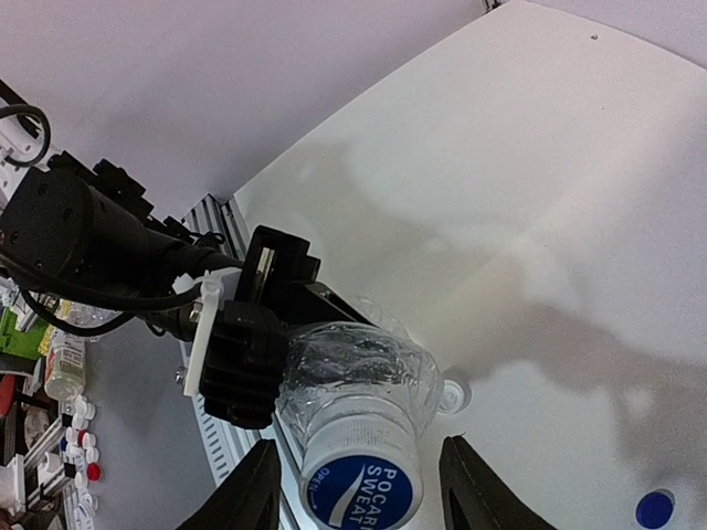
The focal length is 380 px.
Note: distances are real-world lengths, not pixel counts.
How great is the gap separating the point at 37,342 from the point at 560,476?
1.571 m

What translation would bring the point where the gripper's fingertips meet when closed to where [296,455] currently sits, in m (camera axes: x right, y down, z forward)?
(-0.062, 0.147, 0.262)

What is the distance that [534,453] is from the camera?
0.261 metres

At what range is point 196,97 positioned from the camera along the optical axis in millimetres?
558

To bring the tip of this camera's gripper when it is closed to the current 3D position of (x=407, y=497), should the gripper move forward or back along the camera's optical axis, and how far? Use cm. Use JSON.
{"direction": "back", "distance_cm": 1.8}

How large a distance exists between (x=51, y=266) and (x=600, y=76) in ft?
2.018

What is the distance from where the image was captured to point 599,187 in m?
0.345

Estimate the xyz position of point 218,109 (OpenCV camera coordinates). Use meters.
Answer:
(-0.239, -0.269, 0.593)

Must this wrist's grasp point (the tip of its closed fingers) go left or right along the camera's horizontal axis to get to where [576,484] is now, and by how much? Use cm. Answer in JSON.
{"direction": "right", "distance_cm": 17.7}

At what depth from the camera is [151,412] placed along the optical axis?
1.578 feet

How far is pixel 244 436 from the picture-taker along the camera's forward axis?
392 mm

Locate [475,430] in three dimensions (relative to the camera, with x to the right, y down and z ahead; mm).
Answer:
(104, 144, 294)

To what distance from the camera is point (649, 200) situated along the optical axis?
12.16 inches

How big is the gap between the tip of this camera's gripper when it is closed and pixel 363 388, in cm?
2.0

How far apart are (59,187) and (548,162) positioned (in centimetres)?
44.9

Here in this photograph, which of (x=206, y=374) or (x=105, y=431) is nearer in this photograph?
(x=206, y=374)

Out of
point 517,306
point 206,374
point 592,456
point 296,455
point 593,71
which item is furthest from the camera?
point 593,71

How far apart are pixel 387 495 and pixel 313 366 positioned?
0.053m

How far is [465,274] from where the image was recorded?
1.227 feet

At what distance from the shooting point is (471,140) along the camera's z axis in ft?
1.503

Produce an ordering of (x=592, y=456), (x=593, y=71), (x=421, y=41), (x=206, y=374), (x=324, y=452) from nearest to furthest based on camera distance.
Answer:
(x=324, y=452), (x=206, y=374), (x=592, y=456), (x=593, y=71), (x=421, y=41)

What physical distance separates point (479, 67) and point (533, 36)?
4.95 inches

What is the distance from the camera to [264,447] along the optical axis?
86 millimetres

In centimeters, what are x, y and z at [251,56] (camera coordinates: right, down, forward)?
(-17.5, -35.0, 55.6)

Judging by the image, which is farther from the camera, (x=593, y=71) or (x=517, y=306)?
(x=593, y=71)

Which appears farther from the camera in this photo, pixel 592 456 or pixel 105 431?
pixel 105 431

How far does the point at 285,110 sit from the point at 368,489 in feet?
2.241
